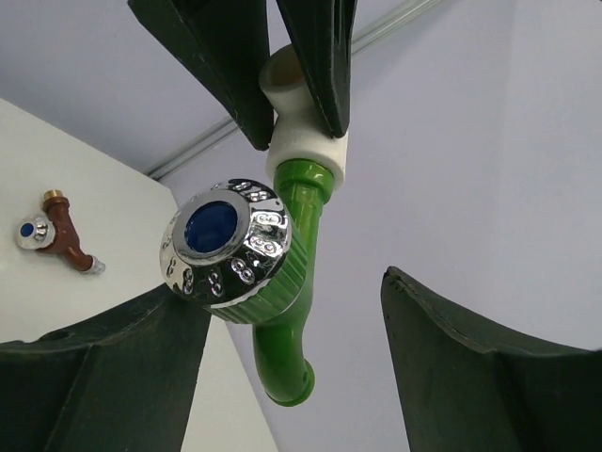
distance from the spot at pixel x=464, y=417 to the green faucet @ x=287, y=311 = 6 centimetres
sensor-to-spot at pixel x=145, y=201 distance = 69 centimetres
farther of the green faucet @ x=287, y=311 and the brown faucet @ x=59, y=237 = the brown faucet
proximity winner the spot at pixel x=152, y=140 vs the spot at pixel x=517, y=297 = the spot at pixel x=517, y=297
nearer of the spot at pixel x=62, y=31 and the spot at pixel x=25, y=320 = the spot at pixel x=25, y=320
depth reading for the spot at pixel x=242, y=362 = 69 centimetres
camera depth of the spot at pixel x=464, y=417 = 7 centimetres
